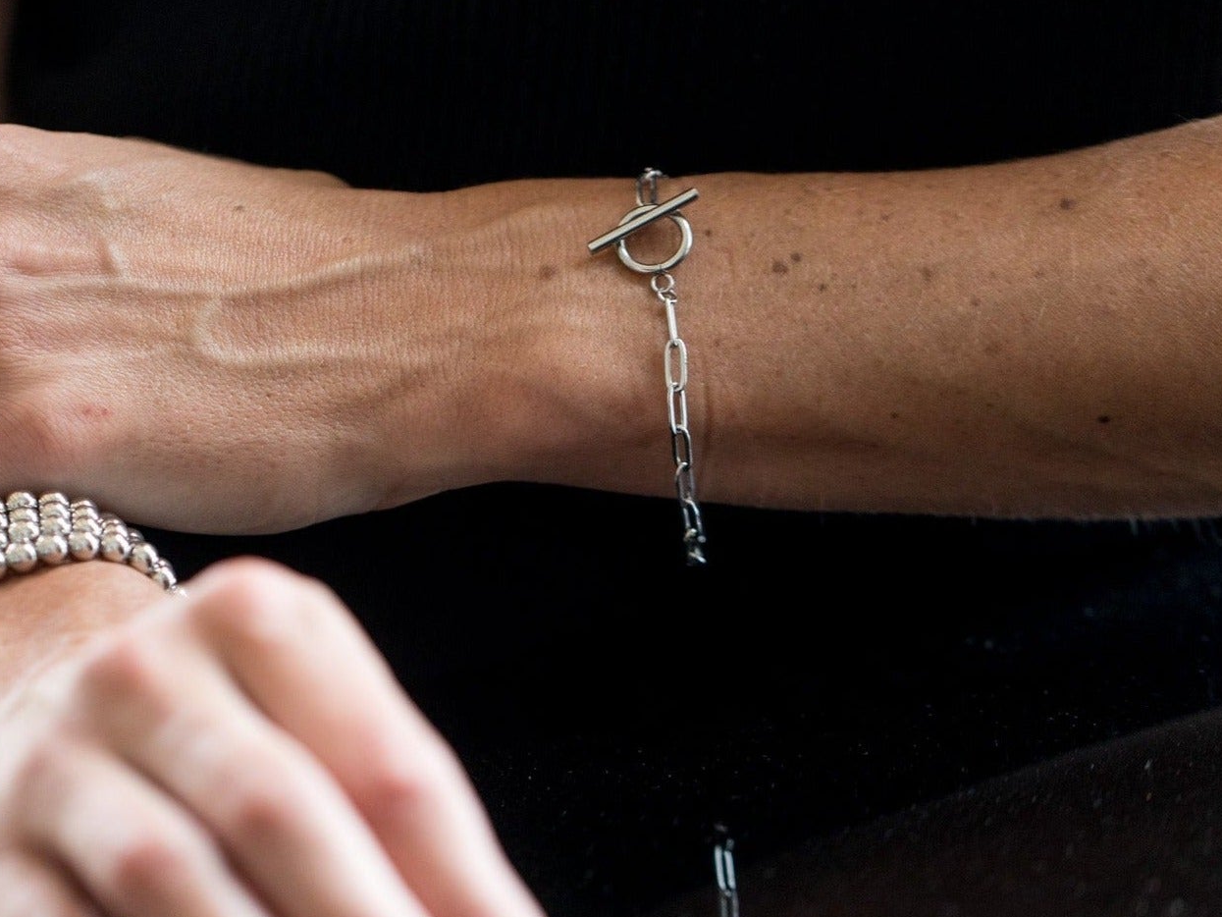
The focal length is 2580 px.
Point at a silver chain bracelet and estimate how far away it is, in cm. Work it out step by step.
Pixel: (672, 337)
Opposite edges: (645, 170), (697, 565)
Apparent size = √((697 - 645)² + (565 - 170)²) = 398 px
Actual size ≈ 6.9 cm
Distance from the camera = focal length · actual size / apparent size = 2580 · 6.9 / 398 = 44.7 cm
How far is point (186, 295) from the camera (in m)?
0.446
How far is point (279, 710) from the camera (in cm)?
30.4
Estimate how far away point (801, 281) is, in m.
0.442
